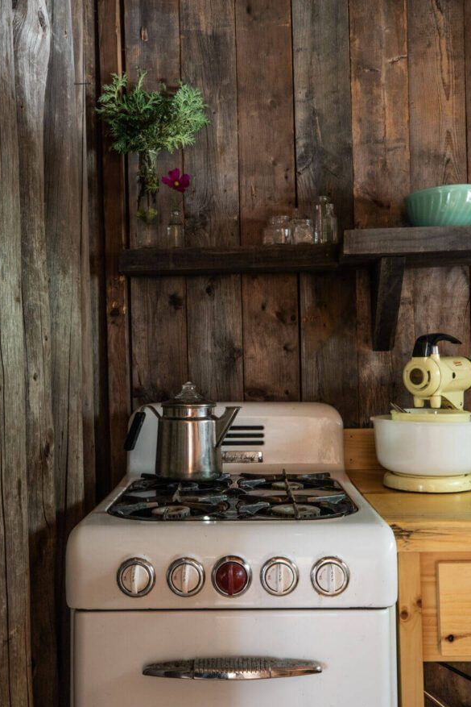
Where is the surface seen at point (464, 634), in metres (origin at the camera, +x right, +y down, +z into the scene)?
(0.41, 0.51, 1.02)

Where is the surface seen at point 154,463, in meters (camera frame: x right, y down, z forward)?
(-0.21, 0.28, 1.46)

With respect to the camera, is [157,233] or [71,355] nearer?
[71,355]

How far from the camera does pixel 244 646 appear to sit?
0.95 m

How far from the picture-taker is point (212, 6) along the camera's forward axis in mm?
1651

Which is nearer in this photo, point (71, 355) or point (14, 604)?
point (14, 604)

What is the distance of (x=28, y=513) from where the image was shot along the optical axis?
1.18m

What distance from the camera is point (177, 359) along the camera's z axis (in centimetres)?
165

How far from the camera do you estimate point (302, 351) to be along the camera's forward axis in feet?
5.34

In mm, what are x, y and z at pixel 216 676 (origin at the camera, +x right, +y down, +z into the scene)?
(-30, 517, 905)

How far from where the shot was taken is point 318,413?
1.51 meters

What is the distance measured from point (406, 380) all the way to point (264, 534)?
609 mm

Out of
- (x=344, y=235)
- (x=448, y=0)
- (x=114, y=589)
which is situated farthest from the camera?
(x=448, y=0)

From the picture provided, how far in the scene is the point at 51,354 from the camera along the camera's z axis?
130cm

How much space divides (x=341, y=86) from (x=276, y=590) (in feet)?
4.46

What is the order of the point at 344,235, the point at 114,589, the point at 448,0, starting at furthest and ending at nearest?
the point at 448,0 > the point at 344,235 > the point at 114,589

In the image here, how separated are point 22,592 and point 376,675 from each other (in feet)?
2.17

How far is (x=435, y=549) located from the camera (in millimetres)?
1030

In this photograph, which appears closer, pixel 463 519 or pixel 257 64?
pixel 463 519

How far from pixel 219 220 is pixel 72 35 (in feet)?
1.96

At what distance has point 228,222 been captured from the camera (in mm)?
1651

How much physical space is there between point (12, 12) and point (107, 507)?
102 centimetres

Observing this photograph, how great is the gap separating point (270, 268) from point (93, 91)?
74 centimetres
